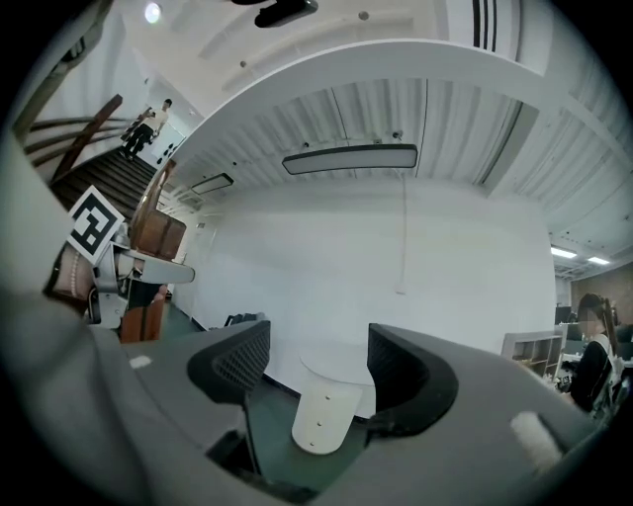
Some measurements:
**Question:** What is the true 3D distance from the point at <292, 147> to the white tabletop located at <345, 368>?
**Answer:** 88 inches.

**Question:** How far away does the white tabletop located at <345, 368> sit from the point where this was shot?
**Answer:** 42 inches.

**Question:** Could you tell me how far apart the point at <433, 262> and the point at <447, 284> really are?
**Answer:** 9 inches.

